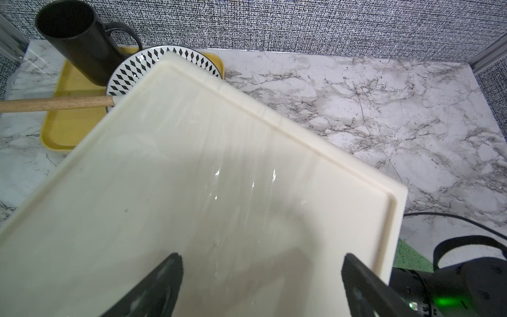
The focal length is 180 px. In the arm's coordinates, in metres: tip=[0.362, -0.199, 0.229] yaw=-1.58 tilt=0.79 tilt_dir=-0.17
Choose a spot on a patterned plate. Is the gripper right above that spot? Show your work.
Patterned plate: pixel (131, 71)
Where the gripper would land: (258, 261)
Error right in the picture ≈ -0.208 m
Error up in the picture ≈ 0.269 m
Picture right, in the arm's axes = (cos(yaw), sin(yaw)) = (cos(-1.58), sin(-1.58)) = (-0.009, -1.000)
Picture up, in the arm's axes = (-sin(yaw), cos(yaw)) = (1.000, -0.009)
Move = error right * picture right + error up * picture up = -0.208 * (-0.009, -1.000) + 0.269 * (1.000, -0.009) = (0.271, 0.206) m
New position = tip + move = (0.362, -0.199) + (0.271, 0.206) = (0.633, 0.007) m
Length of the move = sqrt(0.271^2 + 0.206^2) = 0.340 m
Lined up (within 0.02 m)? 0.340 >= 0.02, so no
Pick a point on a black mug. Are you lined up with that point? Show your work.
Black mug: pixel (74, 41)
Where the gripper would land: (258, 261)
Error right in the picture ≈ -0.255 m
Error up in the picture ≈ 0.259 m
Picture right, in the arm's axes = (cos(yaw), sin(yaw)) = (cos(-1.58), sin(-1.58)) = (-0.009, -1.000)
Picture up, in the arm's axes = (-sin(yaw), cos(yaw)) = (1.000, -0.009)
Move = error right * picture right + error up * picture up = -0.255 * (-0.009, -1.000) + 0.259 * (1.000, -0.009) = (0.261, 0.253) m
New position = tip + move = (0.362, -0.199) + (0.261, 0.253) = (0.623, 0.054) m
Length of the move = sqrt(0.261^2 + 0.253^2) = 0.363 m
Lined up (within 0.02 m)? 0.363 >= 0.02, so no
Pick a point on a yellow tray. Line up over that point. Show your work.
Yellow tray: pixel (62, 131)
Where the gripper would land: (258, 261)
Error right in the picture ≈ -0.310 m
Error up in the picture ≈ 0.160 m
Picture right, in the arm's axes = (cos(yaw), sin(yaw)) = (cos(-1.58), sin(-1.58)) = (-0.009, -1.000)
Picture up, in the arm's axes = (-sin(yaw), cos(yaw)) = (1.000, -0.009)
Move = error right * picture right + error up * picture up = -0.310 * (-0.009, -1.000) + 0.160 * (1.000, -0.009) = (0.163, 0.309) m
New position = tip + move = (0.362, -0.199) + (0.163, 0.309) = (0.525, 0.110) m
Length of the move = sqrt(0.163^2 + 0.309^2) = 0.349 m
Lined up to begin with (within 0.02 m)? 0.349 >= 0.02, so no
